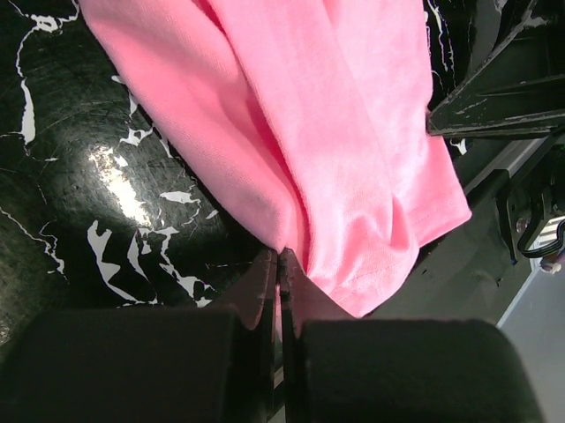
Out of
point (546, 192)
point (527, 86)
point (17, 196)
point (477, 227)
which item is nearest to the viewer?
point (17, 196)

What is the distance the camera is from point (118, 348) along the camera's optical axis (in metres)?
0.032

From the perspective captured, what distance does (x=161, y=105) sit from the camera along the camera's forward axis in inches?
4.90

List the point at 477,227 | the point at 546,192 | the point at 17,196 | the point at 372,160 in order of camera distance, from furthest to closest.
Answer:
the point at 546,192
the point at 477,227
the point at 372,160
the point at 17,196

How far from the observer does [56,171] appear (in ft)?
0.377

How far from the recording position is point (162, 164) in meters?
0.134

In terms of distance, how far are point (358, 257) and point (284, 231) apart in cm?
4.6

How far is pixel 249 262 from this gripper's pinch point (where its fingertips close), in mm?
18

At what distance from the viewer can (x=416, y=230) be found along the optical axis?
21.1cm

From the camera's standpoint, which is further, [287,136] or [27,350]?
[287,136]

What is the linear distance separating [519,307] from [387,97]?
0.274m

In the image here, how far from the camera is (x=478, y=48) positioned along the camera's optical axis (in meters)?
0.259

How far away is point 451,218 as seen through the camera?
0.215 meters

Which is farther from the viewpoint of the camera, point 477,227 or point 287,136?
point 477,227

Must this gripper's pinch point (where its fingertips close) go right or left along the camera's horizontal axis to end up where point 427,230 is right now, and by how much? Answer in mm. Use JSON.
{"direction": "right", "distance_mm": 92}

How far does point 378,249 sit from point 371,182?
1.29 inches

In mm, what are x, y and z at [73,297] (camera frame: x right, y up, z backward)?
(-74, -29, -120)

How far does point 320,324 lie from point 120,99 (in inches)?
4.80

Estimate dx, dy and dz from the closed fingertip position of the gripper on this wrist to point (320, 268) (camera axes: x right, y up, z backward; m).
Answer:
(0.018, -0.004, -0.002)

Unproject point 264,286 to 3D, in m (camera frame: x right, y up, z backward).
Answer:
(-0.006, -0.021, -0.098)

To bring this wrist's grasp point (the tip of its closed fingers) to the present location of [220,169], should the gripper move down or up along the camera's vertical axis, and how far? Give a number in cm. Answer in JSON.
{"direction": "up", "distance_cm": 3.6}

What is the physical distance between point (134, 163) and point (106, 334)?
0.108 metres

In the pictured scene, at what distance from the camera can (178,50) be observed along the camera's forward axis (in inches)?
4.71

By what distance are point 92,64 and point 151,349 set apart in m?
0.120

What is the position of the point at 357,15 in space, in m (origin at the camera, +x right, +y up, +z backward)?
(0.037, 0.101, -0.173)

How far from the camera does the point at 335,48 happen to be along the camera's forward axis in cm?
14.3

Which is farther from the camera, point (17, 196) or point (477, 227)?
point (477, 227)
